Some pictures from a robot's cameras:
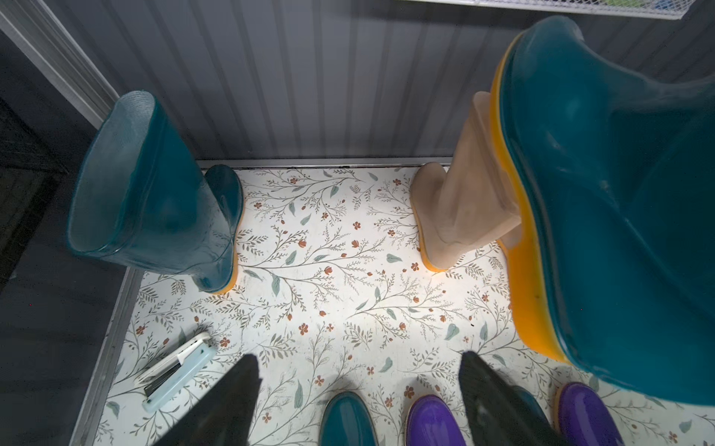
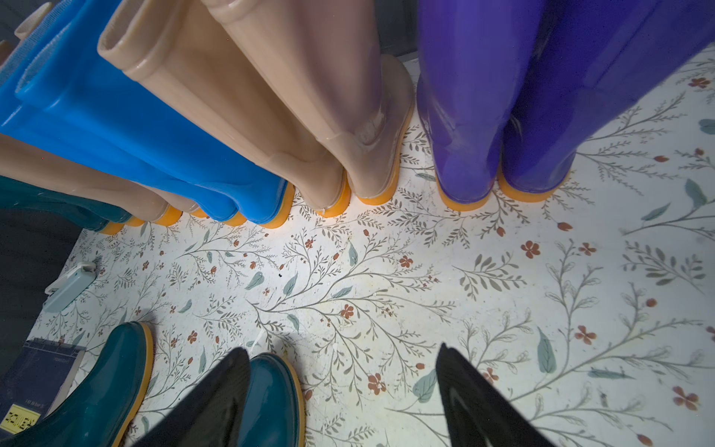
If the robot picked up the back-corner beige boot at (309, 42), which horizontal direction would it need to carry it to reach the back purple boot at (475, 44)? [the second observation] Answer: right
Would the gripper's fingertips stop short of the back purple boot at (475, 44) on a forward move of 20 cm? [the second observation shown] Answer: no
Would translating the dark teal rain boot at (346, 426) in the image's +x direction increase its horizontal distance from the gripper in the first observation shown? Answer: no
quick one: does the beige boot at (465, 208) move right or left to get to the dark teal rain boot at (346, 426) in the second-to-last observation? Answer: left
